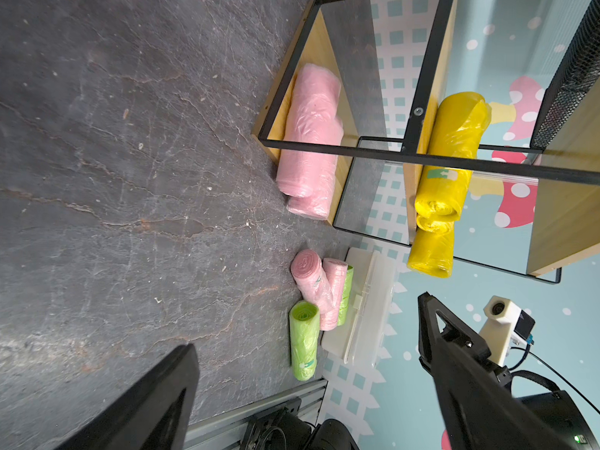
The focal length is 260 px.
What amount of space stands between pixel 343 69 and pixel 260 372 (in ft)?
1.656

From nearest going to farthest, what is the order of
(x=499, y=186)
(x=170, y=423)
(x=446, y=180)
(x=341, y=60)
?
(x=170, y=423), (x=446, y=180), (x=341, y=60), (x=499, y=186)

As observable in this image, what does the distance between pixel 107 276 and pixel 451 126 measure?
1.112 ft

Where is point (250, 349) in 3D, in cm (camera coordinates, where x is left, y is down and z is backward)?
(7.0, 16.5, -37.2)

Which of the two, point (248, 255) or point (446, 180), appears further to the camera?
point (248, 255)

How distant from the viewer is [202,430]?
12.57 inches

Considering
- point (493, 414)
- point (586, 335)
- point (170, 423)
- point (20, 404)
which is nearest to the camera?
point (493, 414)

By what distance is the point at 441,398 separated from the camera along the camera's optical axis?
8.4 cm

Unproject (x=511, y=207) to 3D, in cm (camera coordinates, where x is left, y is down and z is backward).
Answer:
(-64.4, -5.0, -74.8)

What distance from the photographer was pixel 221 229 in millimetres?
279

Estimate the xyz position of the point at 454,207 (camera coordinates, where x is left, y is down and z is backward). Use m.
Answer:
(-0.160, -0.018, -0.258)

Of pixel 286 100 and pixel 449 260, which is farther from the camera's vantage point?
pixel 449 260

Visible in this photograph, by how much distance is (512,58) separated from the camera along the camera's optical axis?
0.515 m

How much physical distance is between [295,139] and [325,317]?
13.65 inches

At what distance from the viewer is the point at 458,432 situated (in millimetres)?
75

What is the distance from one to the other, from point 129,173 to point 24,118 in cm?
5.7

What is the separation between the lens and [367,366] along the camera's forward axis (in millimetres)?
590

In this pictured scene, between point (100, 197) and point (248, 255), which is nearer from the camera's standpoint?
point (100, 197)

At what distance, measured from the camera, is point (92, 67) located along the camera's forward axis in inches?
6.24

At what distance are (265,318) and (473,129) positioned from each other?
13.84 inches

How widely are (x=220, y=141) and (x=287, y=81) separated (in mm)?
109

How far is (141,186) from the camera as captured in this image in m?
0.198

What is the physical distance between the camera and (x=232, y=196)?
281 mm
